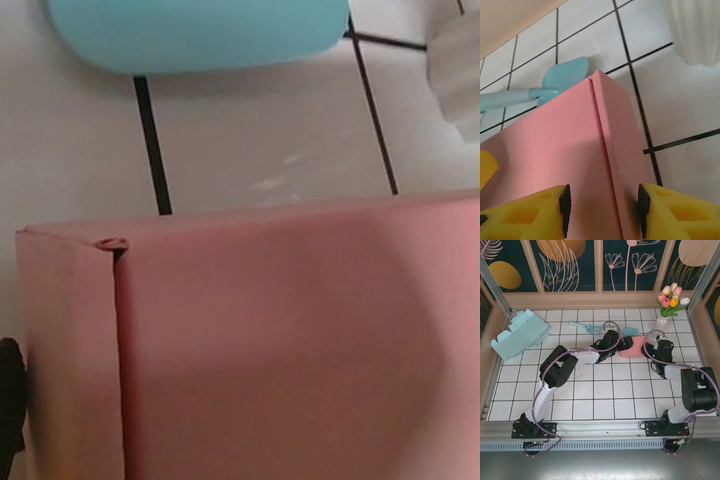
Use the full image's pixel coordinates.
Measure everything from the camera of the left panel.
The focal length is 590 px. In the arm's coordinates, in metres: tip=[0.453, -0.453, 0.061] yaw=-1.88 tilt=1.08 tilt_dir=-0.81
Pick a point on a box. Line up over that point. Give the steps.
Box: pixel (378, 361)
Going straight down, the gripper lands at: (264, 368)
Offset right in the picture ≈ 0.016 m
Offset up in the picture ≈ 0.001 m
Picture right, in the arm's axes = (cos(yaw), sin(yaw)) = (cos(-1.88), sin(-1.88)) = (-0.304, -0.953)
Picture up, in the arm's axes = (-sin(yaw), cos(yaw)) = (0.953, -0.304)
Move = offset right · picture right + offset up · picture up = 0.016 · (-0.304, -0.953) + 0.001 · (0.953, -0.304) = (-0.004, -0.016) m
New position = tip + move = (0.453, -0.453) + (-0.004, -0.016) = (0.449, -0.469) m
Distance to move = √((-0.004)² + (-0.016)²) = 0.016 m
Lined up before the move (within 0.02 m)? 0.016 < 0.02, so yes
